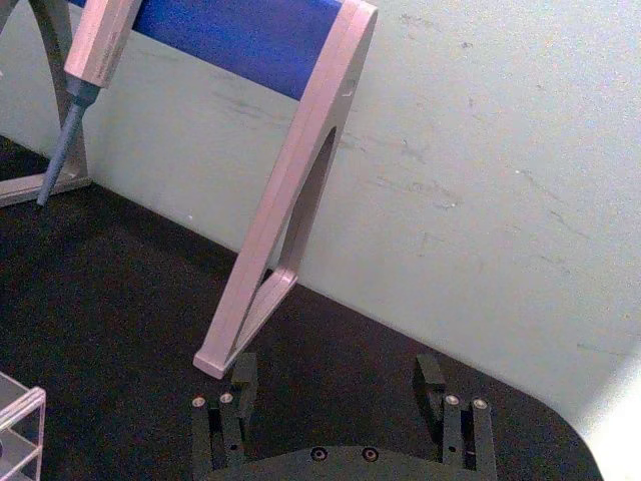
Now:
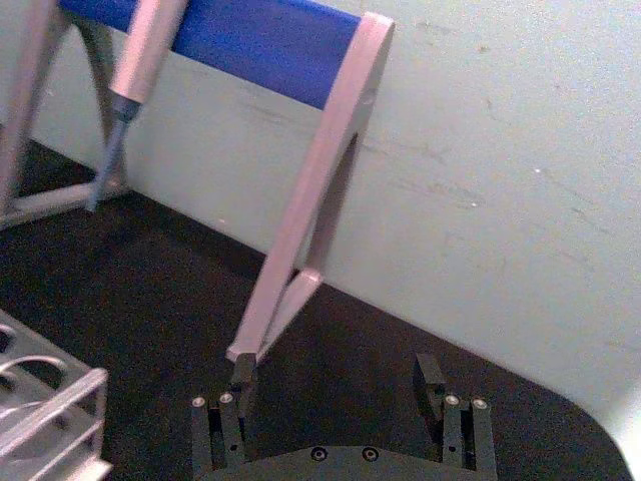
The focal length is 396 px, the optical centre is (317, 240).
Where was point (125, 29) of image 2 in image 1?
[82, 4]
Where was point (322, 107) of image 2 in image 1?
[298, 98]
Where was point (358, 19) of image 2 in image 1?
[338, 4]
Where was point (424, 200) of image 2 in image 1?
[402, 200]
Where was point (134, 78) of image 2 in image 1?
[90, 58]
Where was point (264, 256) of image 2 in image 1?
[235, 253]
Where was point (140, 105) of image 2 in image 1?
[98, 89]
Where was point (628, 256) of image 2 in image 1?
[603, 259]
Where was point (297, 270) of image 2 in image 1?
[270, 269]
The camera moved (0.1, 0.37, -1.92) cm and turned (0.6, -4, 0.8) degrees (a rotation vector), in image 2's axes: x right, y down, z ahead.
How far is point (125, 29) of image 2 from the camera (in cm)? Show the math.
Match in image 1: (82, 4)
Lens distortion: small
With the camera's turn undone = (82, 4) rotated by (-0.6, 4, -0.8) degrees = (116, 21)
Disparity in x = 116 − 125 = -9 px, too small to triangulate
Depth ≈ 31.6 cm
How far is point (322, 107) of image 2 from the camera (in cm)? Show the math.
Match in image 1: (298, 98)
Lens distortion: small
With the camera's turn undone = (298, 98) rotated by (-0.6, 4, -0.8) degrees = (324, 103)
Disparity in y = 103 − 107 = -4 px, too small to triangulate
Depth ≈ 28.1 cm
